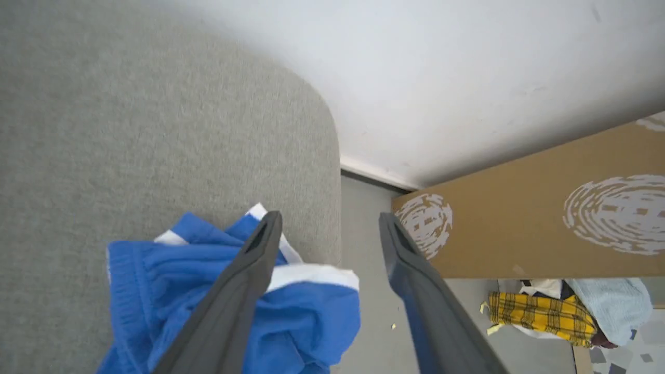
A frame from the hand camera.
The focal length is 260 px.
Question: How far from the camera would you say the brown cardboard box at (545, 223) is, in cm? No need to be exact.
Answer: 50 centimetres

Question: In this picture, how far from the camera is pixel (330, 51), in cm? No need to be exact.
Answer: 35 centimetres

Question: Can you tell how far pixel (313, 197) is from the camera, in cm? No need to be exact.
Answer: 28 centimetres

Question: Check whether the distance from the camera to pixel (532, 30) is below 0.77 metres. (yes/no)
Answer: yes

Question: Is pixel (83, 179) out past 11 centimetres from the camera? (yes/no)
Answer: yes

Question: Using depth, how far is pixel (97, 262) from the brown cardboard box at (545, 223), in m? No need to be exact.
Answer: 0.66 metres

